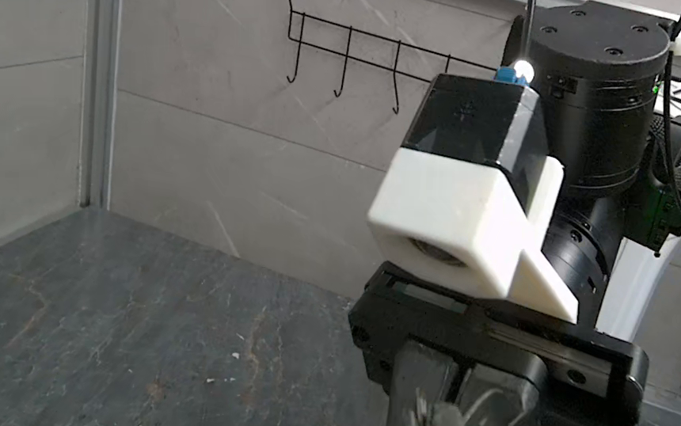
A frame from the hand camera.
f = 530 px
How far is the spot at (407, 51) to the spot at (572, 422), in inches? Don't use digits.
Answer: Twenty-five inches
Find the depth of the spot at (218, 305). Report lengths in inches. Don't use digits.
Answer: Thirty-one inches
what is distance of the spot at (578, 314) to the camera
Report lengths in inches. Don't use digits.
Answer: Eight inches
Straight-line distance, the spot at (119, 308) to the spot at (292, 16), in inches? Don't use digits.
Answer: Seventeen inches
